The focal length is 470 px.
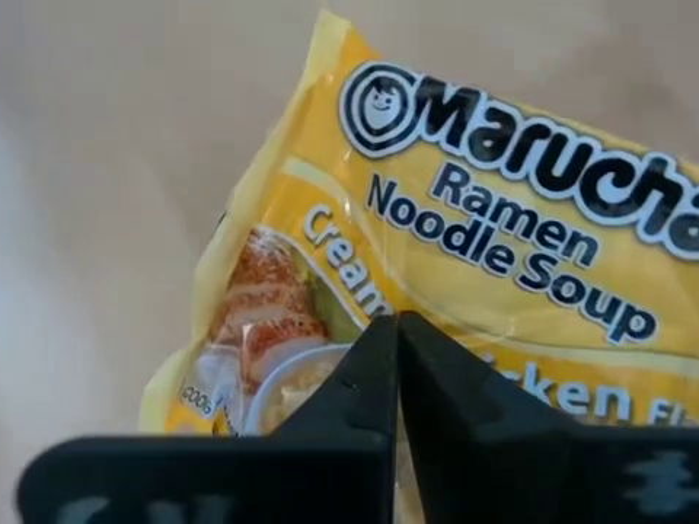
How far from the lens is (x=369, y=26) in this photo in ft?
0.439

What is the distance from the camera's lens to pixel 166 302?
5.68 inches

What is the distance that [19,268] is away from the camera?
0.159 meters

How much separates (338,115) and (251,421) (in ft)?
0.236

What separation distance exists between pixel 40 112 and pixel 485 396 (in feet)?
0.559

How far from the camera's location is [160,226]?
0.480 feet

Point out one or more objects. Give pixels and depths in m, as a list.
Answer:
- yellow Creamy Chicken packet (511, 277): 0.099 m

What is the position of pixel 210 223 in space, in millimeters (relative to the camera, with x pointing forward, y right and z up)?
(142, -42, 12)

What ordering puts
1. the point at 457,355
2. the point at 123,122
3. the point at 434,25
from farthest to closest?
the point at 123,122 → the point at 434,25 → the point at 457,355

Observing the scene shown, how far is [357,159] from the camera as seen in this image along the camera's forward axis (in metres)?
0.107

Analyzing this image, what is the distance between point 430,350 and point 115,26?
14.7 centimetres

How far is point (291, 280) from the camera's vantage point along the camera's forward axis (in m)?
0.108

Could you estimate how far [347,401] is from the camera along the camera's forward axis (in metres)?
0.067

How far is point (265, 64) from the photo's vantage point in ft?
0.460

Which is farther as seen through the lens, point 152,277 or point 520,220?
point 152,277

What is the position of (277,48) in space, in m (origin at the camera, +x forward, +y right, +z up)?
(0.140, -0.021, 0.063)

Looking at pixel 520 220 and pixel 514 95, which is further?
pixel 514 95

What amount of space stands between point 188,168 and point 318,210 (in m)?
0.058
